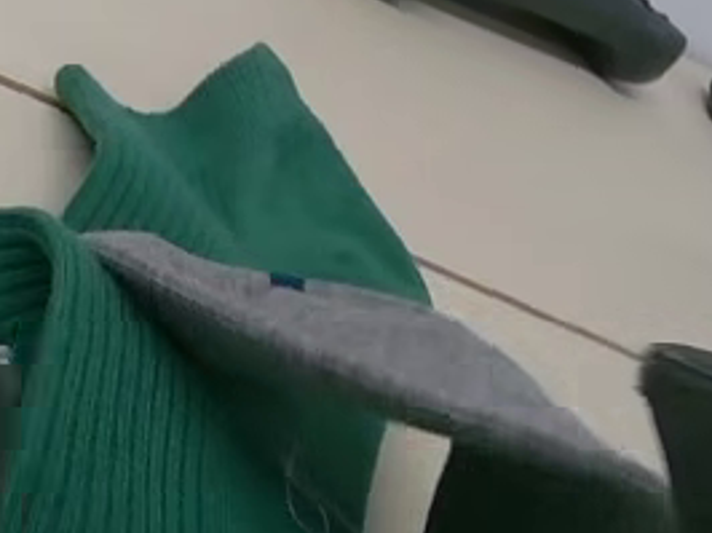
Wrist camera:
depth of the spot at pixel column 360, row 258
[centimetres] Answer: 25.0 centimetres
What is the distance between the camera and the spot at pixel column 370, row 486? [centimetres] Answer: 20.3 centimetres
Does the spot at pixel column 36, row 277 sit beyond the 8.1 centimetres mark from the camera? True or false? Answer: true
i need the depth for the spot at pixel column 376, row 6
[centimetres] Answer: 46.0 centimetres
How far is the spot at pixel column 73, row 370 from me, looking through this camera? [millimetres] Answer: 140 millimetres
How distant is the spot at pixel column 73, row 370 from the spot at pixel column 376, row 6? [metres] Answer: 0.346 metres
